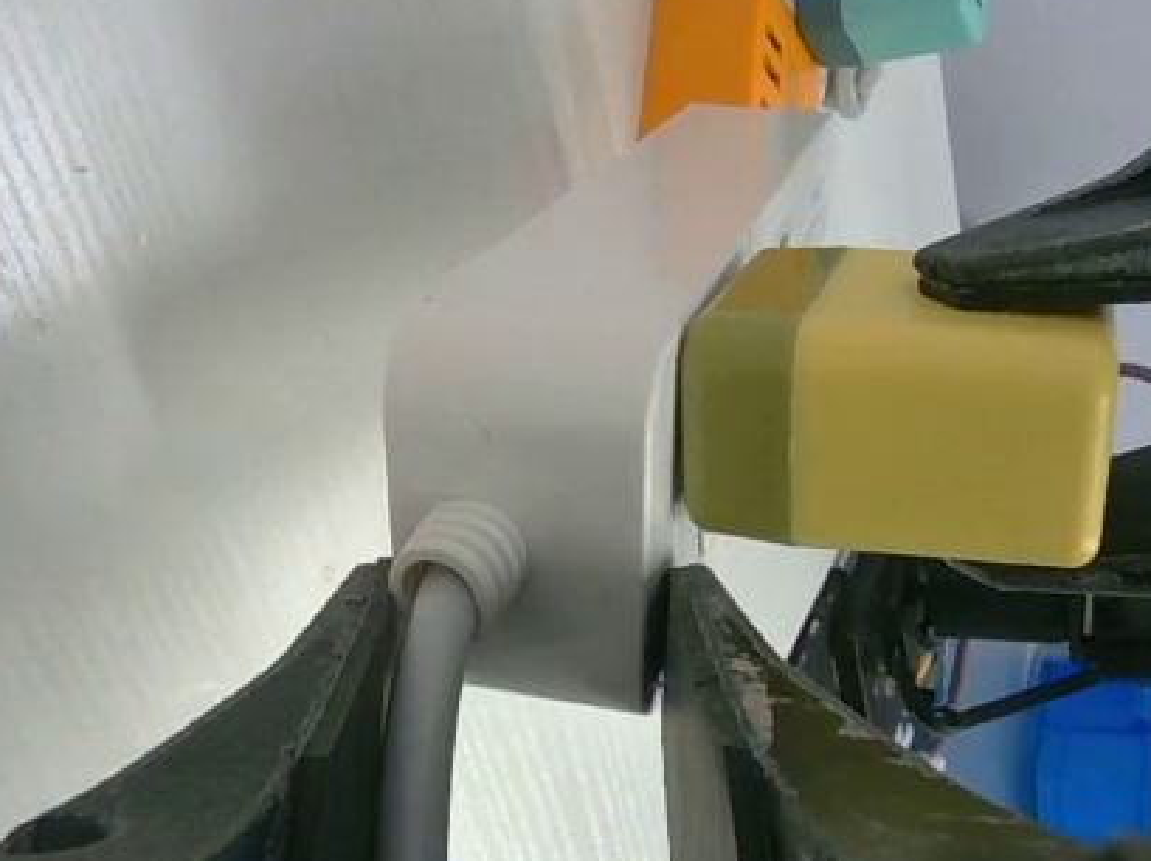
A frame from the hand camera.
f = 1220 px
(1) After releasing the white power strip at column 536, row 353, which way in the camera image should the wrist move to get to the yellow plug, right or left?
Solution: right
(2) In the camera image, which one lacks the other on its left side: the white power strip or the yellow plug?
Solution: the white power strip
